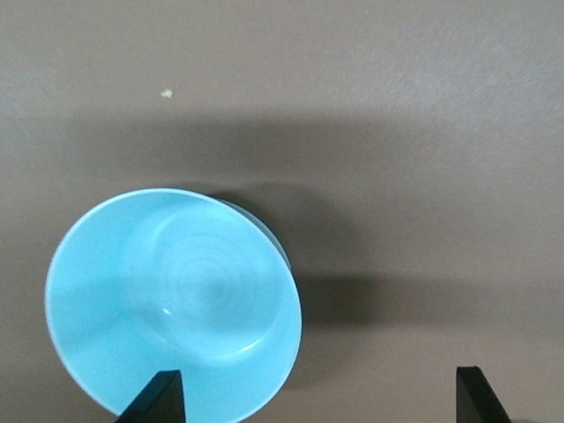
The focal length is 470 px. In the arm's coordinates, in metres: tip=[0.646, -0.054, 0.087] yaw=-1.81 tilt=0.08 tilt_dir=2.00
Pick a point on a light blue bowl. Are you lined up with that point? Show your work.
Light blue bowl: pixel (169, 279)
Where the gripper would land: (340, 289)
Error right in the picture ~ -0.097 m
Error up in the picture ~ 0.005 m
Picture right, in the arm's axes = (cos(yaw), sin(yaw)) = (cos(-1.81), sin(-1.81)) = (-0.237, -0.972)
Picture up, in the arm's axes = (-sin(yaw), cos(yaw)) = (0.972, -0.237)
Move = error right * picture right + error up * picture up = -0.097 * (-0.237, -0.972) + 0.005 * (0.972, -0.237) = (0.028, 0.093) m
New position = tip + move = (0.646, -0.054) + (0.028, 0.093) = (0.674, 0.039) m
Length of the move = sqrt(0.028**2 + 0.093**2) = 0.097 m
Lined up (within 0.02 m)? 0.097 >= 0.02, so no
